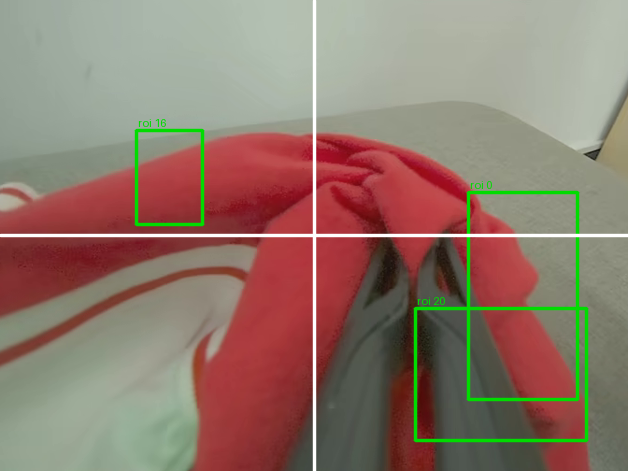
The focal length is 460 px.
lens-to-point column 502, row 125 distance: 51.1 cm
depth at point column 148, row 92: 49.5 cm
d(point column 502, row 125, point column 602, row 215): 18.6 cm
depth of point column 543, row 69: 80.7 cm
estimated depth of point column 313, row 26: 53.8 cm
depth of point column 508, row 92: 79.0 cm
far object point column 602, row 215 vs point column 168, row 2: point column 168, row 2
